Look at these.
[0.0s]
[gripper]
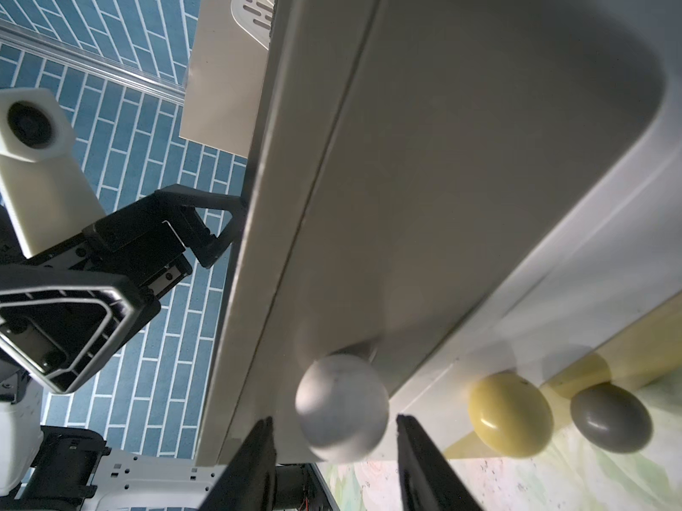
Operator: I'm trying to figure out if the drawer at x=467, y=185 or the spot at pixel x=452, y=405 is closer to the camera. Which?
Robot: Looks like the drawer at x=467, y=185.
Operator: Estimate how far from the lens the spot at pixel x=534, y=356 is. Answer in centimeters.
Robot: The depth is 11.2 cm.
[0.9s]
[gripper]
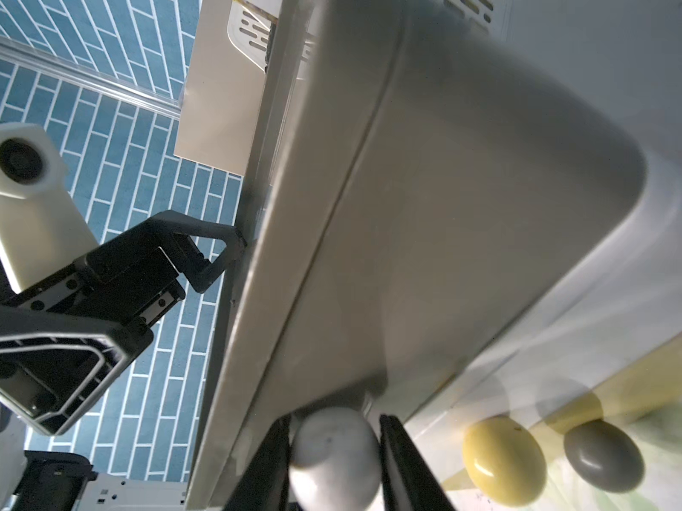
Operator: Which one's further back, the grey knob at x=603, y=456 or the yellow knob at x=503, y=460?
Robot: The grey knob is farther.
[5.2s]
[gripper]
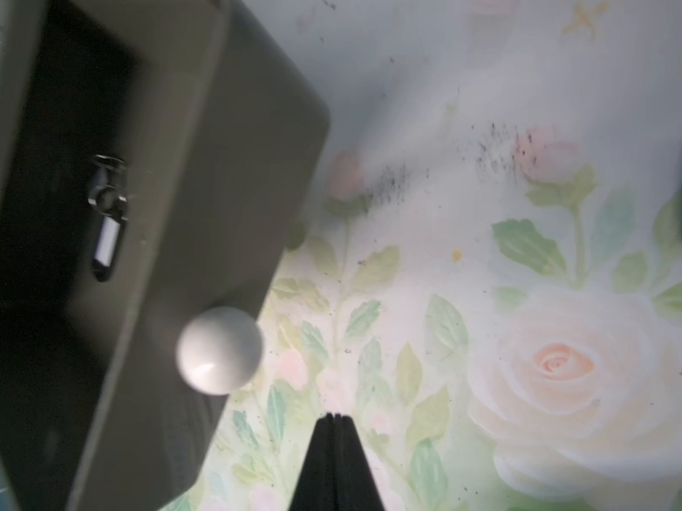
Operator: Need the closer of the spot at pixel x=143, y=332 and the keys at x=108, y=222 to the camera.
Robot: The spot at pixel x=143, y=332 sits closer.
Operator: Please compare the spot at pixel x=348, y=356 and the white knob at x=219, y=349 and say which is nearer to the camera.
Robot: The white knob at x=219, y=349, it seems.
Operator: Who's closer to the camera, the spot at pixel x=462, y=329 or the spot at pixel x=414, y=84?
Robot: The spot at pixel x=462, y=329 is the nearer one.
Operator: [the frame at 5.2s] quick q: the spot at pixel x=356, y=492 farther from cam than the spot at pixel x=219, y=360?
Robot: no
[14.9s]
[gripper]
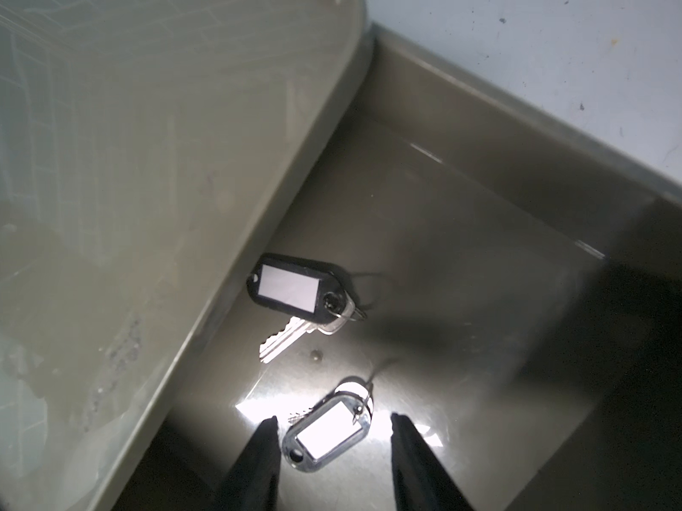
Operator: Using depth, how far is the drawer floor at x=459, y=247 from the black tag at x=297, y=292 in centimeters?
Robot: Straight line: 7.2 cm.
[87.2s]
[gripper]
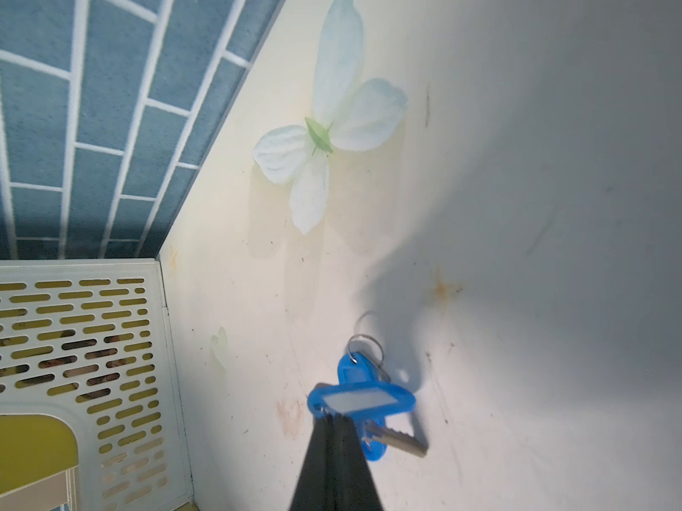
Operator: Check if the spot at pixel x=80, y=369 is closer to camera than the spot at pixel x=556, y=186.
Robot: no
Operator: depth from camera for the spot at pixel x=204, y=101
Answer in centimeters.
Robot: The depth is 25.1 cm.
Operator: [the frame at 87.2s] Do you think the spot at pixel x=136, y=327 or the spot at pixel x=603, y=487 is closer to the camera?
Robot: The spot at pixel x=603, y=487, it seems.
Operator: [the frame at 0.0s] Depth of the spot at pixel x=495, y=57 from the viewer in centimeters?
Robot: Looks like 4.5 cm.
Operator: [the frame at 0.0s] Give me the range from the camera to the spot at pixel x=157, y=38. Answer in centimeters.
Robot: Around 61.1 cm.
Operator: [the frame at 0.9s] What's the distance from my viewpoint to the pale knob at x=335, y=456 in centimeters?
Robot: Roughly 7.6 cm.
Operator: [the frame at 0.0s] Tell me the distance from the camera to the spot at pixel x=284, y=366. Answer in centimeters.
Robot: The spot at pixel x=284, y=366 sits about 9.2 cm away.
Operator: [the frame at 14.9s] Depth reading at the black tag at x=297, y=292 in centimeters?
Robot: 12.7 cm or so.
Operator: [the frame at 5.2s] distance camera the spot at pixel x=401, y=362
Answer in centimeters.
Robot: The spot at pixel x=401, y=362 sits about 24.4 cm away.
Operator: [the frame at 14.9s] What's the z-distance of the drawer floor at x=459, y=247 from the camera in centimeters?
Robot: I'd say 12.5 cm.
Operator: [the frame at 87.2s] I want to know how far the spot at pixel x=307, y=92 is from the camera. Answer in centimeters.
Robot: 17.4 cm, roughly.
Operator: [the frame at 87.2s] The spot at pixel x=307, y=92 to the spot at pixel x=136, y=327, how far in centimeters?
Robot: That's roughly 30.5 cm.
